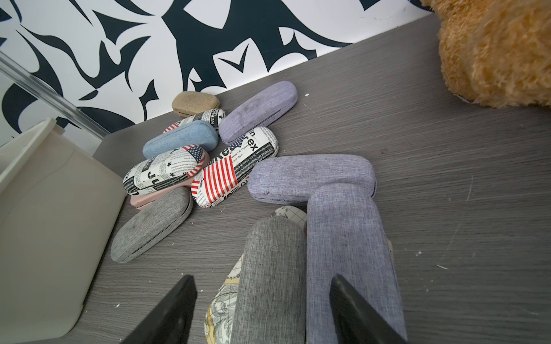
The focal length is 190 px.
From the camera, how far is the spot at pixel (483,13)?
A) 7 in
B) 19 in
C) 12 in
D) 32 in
A)
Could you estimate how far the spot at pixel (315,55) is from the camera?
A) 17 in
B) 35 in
A)
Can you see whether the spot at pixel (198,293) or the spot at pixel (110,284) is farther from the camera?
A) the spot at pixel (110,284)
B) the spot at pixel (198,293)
A)
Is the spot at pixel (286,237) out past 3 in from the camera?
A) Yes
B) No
A)
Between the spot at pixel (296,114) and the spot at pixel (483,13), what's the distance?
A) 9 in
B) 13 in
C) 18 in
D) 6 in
A)
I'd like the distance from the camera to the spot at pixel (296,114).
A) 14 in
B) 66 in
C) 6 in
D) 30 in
A)
